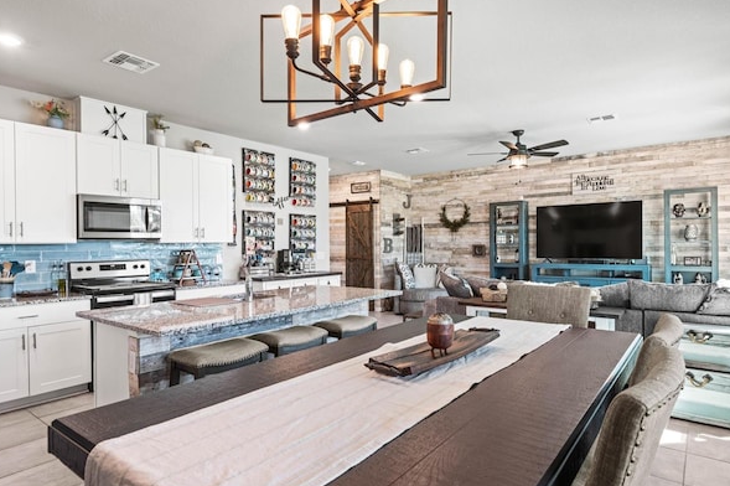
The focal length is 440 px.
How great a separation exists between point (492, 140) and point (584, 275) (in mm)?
2809

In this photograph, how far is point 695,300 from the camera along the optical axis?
3410 mm

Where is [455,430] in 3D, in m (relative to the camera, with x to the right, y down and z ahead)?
(0.23, 0.47, 1.09)

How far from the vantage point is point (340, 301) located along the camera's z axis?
3.05 metres

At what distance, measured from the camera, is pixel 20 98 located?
4152mm

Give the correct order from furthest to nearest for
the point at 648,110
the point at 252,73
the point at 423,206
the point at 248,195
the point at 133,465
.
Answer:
the point at 423,206 > the point at 248,195 > the point at 648,110 > the point at 252,73 > the point at 133,465

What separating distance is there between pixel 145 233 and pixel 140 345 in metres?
2.60

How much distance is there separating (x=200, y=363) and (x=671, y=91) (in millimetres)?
4709

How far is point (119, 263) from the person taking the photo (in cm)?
462

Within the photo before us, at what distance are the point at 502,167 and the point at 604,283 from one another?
8.91 feet

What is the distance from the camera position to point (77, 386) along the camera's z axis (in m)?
3.99

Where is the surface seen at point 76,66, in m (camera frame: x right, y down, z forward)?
(-2.32, -1.42, 3.60)

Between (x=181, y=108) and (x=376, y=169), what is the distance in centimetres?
425

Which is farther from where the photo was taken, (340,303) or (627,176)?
(627,176)

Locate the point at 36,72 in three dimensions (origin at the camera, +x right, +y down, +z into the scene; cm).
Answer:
(-272, -141, 373)

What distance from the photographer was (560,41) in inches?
124

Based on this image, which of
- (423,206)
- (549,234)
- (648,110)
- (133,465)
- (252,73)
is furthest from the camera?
(423,206)

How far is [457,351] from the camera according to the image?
175 centimetres

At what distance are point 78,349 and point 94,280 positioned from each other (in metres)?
0.75

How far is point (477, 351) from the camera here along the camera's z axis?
6.02 feet

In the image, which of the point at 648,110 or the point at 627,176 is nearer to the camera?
the point at 648,110

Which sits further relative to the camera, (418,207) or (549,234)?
(418,207)

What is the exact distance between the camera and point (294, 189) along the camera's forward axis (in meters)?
6.54
